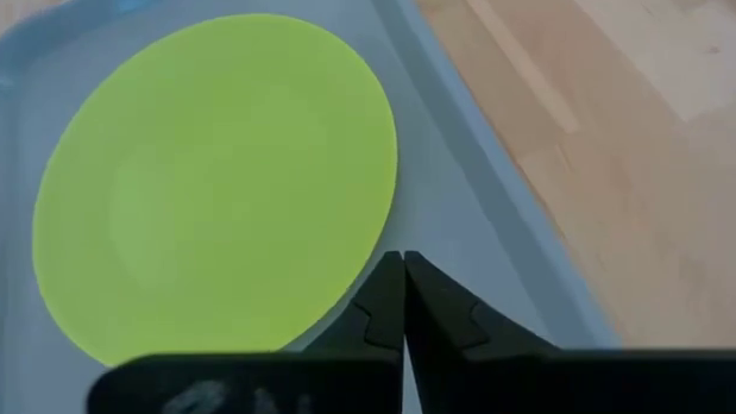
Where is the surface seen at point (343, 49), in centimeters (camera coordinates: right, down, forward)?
(-1.7, -10.4, 25.4)

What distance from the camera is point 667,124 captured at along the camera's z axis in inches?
8.65

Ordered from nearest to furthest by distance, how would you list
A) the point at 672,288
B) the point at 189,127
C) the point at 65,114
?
the point at 672,288
the point at 189,127
the point at 65,114

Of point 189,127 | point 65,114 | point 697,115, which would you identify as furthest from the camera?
point 65,114

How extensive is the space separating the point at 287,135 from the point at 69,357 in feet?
0.633

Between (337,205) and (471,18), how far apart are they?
168 mm

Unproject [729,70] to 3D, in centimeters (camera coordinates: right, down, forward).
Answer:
(20.9, -7.9, 22.4)

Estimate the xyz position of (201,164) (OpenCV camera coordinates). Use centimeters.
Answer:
(-11.2, -2.8, 25.8)

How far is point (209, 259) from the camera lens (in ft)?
0.761

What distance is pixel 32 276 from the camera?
0.260 metres

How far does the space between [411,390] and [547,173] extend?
141mm

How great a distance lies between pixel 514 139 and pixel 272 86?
0.537 feet

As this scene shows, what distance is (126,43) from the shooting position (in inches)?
12.99

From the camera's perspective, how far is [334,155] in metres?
0.236

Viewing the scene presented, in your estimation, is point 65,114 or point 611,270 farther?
point 65,114

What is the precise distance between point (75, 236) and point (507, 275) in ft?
0.886

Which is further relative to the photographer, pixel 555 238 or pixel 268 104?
pixel 268 104

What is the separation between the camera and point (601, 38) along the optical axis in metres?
0.248

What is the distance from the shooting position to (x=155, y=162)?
265mm

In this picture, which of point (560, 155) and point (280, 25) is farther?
point (280, 25)

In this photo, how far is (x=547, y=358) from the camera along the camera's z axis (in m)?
0.037

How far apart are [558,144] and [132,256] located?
0.271 metres

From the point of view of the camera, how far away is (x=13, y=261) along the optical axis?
267 millimetres
